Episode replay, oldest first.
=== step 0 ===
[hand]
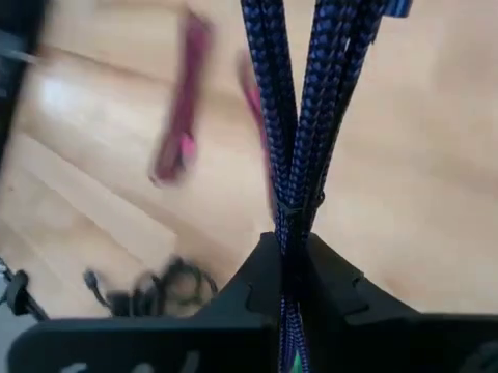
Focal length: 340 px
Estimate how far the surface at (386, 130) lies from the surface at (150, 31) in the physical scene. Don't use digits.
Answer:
Twenty-nine centimetres
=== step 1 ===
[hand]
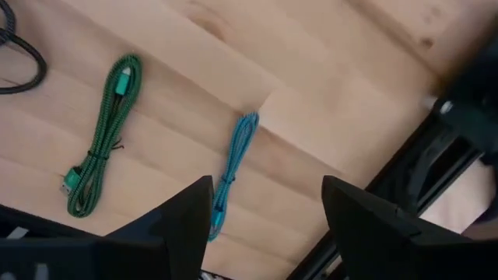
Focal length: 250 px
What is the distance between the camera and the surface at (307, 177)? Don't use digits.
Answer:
Twenty-eight centimetres
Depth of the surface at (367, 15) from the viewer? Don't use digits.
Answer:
Twenty-two centimetres
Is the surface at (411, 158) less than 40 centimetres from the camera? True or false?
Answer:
True
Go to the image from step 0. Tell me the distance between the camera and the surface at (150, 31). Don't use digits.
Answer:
Thirty-eight centimetres
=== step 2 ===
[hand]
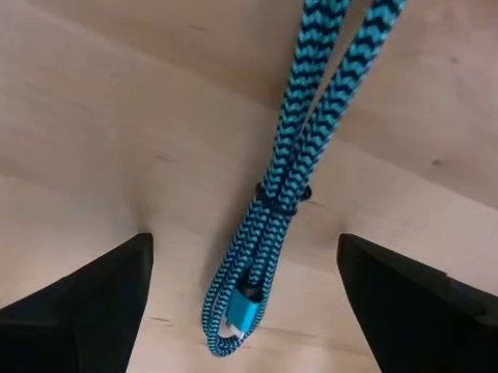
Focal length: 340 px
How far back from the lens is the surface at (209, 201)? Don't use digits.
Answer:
Nine centimetres
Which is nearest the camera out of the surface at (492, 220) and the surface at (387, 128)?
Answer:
The surface at (387, 128)
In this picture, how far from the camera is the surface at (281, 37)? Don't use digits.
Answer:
Seven centimetres
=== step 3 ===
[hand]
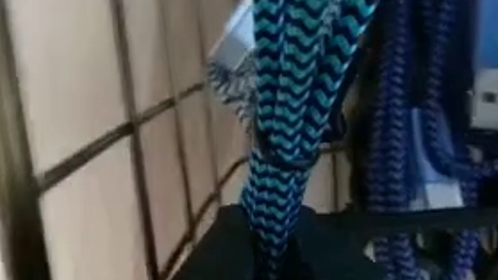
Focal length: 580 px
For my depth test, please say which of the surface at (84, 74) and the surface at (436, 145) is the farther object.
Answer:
The surface at (84, 74)
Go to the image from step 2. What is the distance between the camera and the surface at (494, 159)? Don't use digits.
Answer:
Nine centimetres
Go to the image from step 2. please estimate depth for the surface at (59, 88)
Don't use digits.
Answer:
Seven centimetres
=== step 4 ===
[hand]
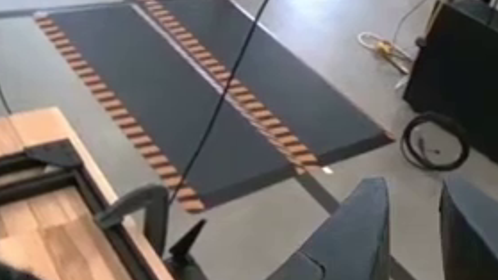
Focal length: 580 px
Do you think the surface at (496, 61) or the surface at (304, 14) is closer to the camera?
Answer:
The surface at (496, 61)
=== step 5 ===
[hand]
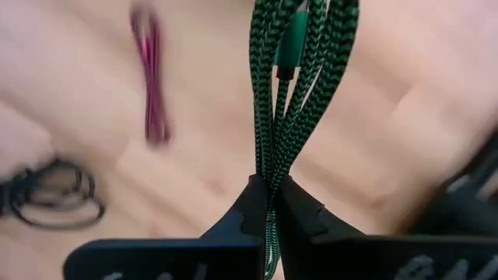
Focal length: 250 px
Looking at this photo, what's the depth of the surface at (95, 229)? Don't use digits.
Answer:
Thirty centimetres
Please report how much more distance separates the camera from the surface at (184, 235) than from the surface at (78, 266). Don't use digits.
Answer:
Twenty-seven centimetres
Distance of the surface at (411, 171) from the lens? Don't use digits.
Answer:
Thirty centimetres
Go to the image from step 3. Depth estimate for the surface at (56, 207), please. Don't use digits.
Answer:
Eighteen centimetres
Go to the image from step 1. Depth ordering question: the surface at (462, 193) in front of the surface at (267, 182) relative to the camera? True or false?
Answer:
False
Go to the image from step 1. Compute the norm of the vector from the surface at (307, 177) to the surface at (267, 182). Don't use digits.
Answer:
Four centimetres
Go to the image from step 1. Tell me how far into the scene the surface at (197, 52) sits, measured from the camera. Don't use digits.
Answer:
Twenty-one centimetres
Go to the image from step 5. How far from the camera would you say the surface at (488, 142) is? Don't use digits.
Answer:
Thirty centimetres
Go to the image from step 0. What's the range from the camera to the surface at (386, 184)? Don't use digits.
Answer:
Twenty-two centimetres
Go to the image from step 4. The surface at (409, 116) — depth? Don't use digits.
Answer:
Two hundred sixty-nine centimetres
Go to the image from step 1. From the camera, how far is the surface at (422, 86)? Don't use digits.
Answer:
Twenty-five centimetres
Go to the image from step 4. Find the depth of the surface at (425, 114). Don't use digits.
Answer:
Two hundred forty-eight centimetres
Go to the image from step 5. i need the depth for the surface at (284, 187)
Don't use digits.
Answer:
Nine centimetres
